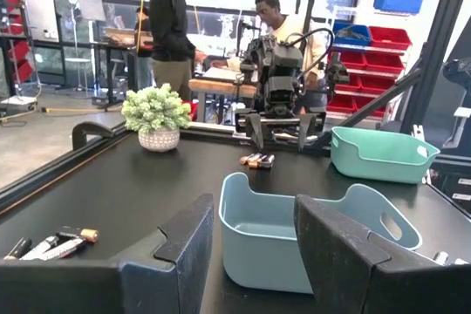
Counting only the direction the gripper points, the blue bin located at x=262, y=261 is ahead of the jaw tips by 15.6 cm.
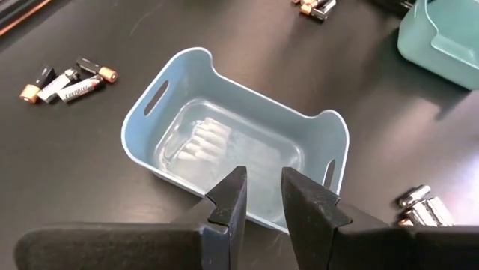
Counting only the direction the gripper points, the silvery-white battery located at x=49, y=93 is ahead of the jaw tips by 18.0 cm.
